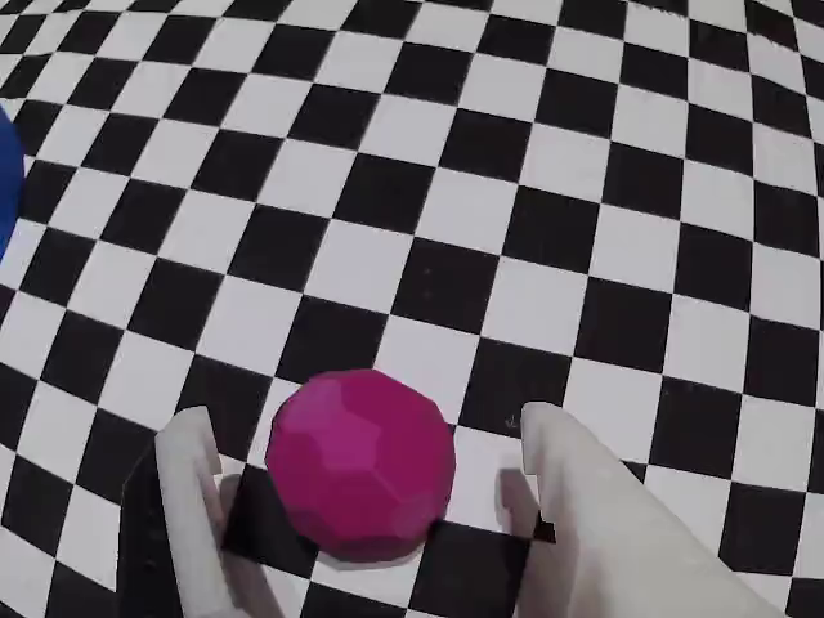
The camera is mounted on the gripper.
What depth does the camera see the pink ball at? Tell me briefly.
It's 107 mm away.

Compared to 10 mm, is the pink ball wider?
yes

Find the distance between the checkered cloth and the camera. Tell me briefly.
Its depth is about 167 mm.

